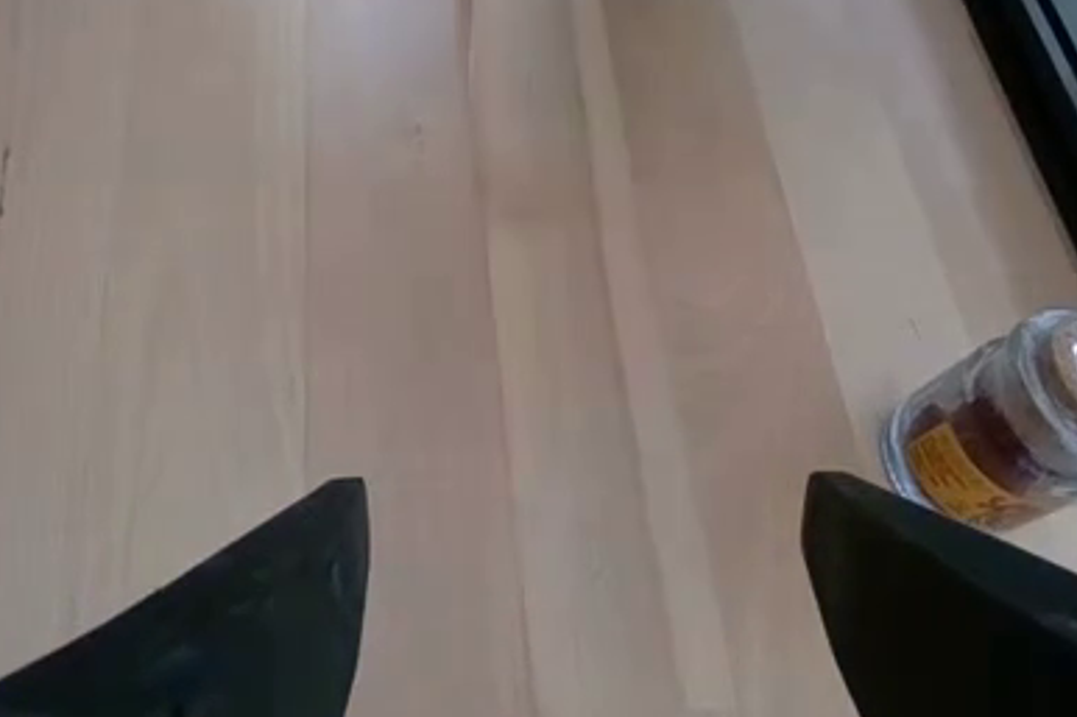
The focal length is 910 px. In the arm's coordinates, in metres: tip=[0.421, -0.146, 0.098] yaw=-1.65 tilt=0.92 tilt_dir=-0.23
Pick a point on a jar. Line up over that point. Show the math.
Jar: at (1044, 417)
Where the gripper would land: (451, 702)
Offset right in the picture ≈ 0.121 m
Offset up in the picture ≈ 0.055 m
Picture right, in the arm's axes = (cos(yaw), sin(yaw)) = (cos(-1.65), sin(-1.65)) = (-0.079, -0.997)
Picture up, in the arm's axes = (-sin(yaw), cos(yaw)) = (0.997, -0.079)
Move = offset right × picture right + offset up × picture up = 0.121 × (-0.079, -0.997) + 0.055 × (0.997, -0.079) = (0.045, -0.125) m
New position = tip + move = (0.421, -0.146) + (0.045, -0.125) = (0.466, -0.271) m
Distance to move = √(0.045² + (-0.125)²) = 0.133 m
Lined up to begin with (within 0.02 m)? 0.133 ≥ 0.02, so no
